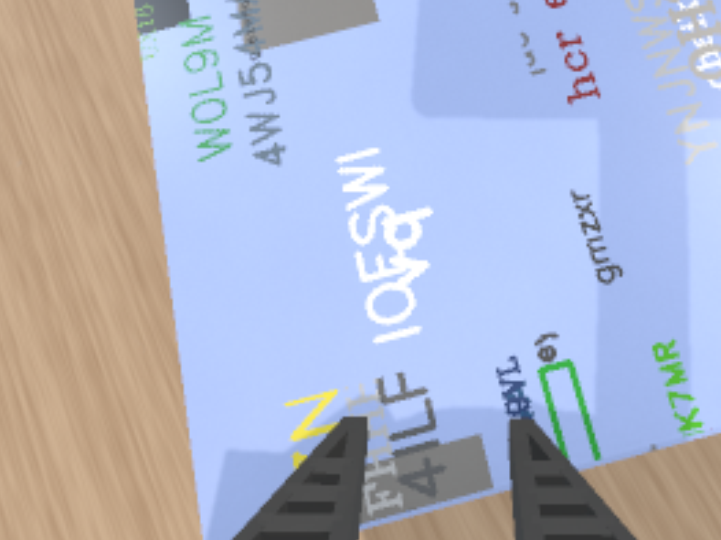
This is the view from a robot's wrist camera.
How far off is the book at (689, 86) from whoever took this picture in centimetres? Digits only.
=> 12.1
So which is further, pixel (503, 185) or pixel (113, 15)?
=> pixel (113, 15)
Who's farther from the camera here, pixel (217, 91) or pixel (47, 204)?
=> pixel (47, 204)
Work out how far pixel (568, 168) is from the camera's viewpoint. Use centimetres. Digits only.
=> 12.3
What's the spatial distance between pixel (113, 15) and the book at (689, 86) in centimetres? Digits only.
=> 13.1
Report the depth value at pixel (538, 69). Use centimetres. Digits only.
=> 12.6
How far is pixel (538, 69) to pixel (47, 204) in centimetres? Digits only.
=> 11.1
